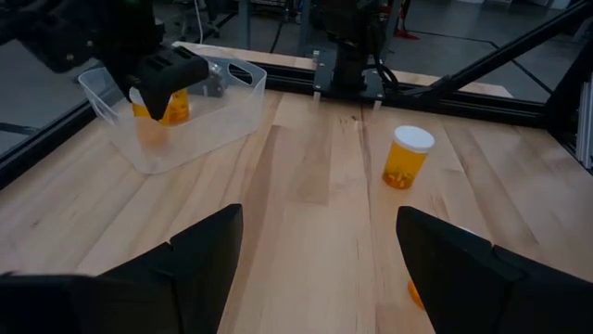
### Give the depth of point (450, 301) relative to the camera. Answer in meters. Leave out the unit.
0.077

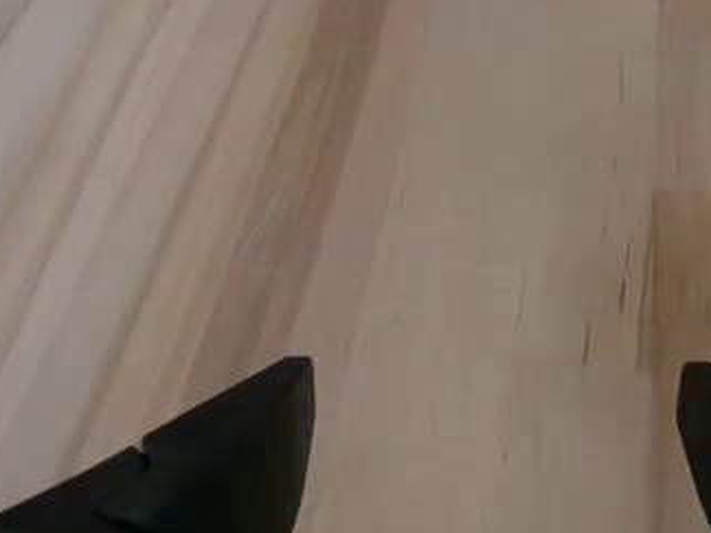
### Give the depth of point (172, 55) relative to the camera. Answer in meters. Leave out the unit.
0.291

